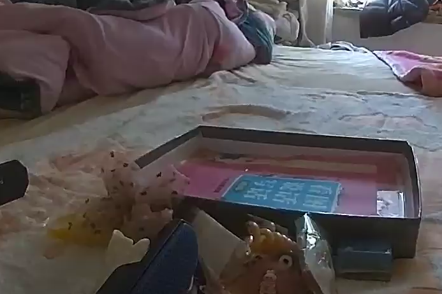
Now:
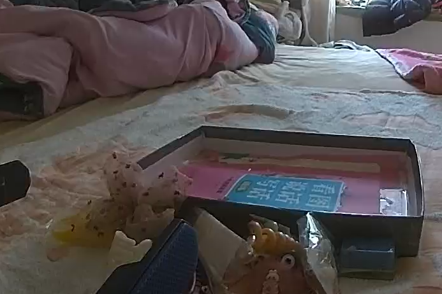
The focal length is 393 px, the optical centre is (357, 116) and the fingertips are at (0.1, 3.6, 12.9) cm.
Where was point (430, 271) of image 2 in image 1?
[427, 272]
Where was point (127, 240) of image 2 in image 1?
[125, 239]
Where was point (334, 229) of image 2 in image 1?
[331, 230]
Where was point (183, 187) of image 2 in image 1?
[181, 186]
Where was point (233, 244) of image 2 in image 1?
[230, 243]
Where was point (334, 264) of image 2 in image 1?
[331, 265]
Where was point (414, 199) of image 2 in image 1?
[411, 200]
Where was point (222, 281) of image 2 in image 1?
[219, 281]
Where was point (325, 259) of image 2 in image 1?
[323, 260]
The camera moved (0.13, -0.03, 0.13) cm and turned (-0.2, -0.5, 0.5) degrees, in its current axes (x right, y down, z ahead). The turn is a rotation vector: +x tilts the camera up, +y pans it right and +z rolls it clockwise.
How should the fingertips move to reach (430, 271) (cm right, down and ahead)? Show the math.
Same point in image 1: (427, 272)
Lens distortion: too large to triangulate
Depth ~ 28.1 cm
Right of the camera ~ 5.6 cm
Down from the camera ~ 11.9 cm
From the fingertips = (right, down, depth) - fingertips = (5.6, 11.9, 28.1) - (0.1, 3.6, 12.9) = (5.5, 8.3, 15.2) cm
Would closing now pinch that exact spot? no
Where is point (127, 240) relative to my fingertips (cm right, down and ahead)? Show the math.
Same point in image 1: (125, 239)
Lens distortion: too large to triangulate
Depth ~ 21.3 cm
Right of the camera ~ -14.9 cm
Down from the camera ~ 8.0 cm
From the fingertips = (right, down, depth) - fingertips = (-14.9, 8.0, 21.3) - (0.1, 3.6, 12.9) = (-15.0, 4.4, 8.4) cm
Would closing now pinch that exact spot? no
